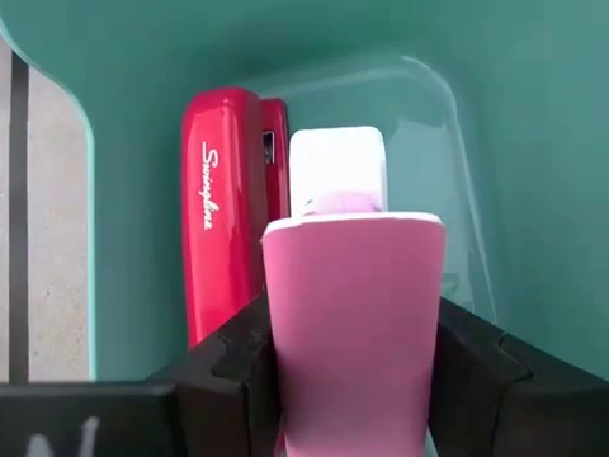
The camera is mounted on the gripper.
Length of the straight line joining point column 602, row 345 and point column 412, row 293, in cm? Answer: 8.4 cm
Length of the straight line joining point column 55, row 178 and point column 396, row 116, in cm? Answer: 129.5 cm
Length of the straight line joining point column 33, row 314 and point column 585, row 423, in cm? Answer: 142.7 cm
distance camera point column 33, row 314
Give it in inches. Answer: 46.9 in
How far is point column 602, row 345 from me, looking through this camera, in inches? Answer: 4.6 in
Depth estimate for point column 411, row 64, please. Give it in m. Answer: 0.209 m
